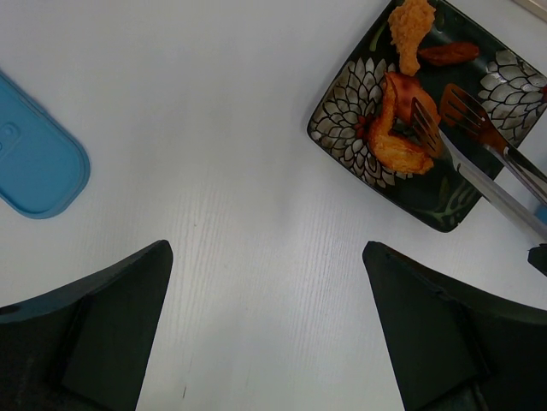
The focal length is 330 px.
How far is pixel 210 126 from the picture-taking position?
360 mm

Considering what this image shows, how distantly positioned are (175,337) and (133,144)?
0.221 m

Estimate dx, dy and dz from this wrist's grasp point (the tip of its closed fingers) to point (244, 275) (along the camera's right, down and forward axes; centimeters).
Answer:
(-3.2, 5.5, 22.3)

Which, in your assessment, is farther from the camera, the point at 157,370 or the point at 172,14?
the point at 157,370

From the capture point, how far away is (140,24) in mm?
353

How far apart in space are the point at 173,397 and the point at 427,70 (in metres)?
0.458

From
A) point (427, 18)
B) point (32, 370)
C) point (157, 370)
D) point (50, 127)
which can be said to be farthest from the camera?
point (157, 370)

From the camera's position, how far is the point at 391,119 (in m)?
0.339

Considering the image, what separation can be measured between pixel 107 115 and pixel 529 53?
0.459m

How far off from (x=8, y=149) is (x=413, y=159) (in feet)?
1.403

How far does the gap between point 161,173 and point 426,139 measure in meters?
0.278

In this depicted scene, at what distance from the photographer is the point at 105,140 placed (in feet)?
1.186

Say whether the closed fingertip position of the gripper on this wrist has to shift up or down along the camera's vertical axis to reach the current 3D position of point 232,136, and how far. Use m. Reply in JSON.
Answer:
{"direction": "up", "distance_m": 0.097}

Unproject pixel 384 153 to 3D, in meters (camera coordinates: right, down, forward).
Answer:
(0.111, -0.056, 0.338)

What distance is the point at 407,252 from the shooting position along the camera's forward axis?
37.0 cm

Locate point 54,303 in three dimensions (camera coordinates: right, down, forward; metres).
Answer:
(-0.054, 0.023, 0.081)

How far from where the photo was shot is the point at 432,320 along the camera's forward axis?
9.0 centimetres

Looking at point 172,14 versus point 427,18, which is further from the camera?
point 172,14

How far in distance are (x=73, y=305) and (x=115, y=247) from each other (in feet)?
1.044

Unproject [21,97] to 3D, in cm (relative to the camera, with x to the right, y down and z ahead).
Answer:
(-27.0, -11.8, 35.1)

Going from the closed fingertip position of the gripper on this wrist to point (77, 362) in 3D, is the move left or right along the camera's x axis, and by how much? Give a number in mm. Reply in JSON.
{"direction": "left", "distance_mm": 45}

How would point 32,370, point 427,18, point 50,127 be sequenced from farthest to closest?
point 50,127 > point 427,18 > point 32,370

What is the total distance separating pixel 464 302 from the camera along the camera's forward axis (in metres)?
0.082

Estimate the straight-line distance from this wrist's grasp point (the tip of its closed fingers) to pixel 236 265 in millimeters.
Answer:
230

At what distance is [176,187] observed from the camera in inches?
14.37

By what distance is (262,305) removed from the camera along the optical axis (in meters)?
0.374

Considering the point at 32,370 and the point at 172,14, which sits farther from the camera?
the point at 172,14
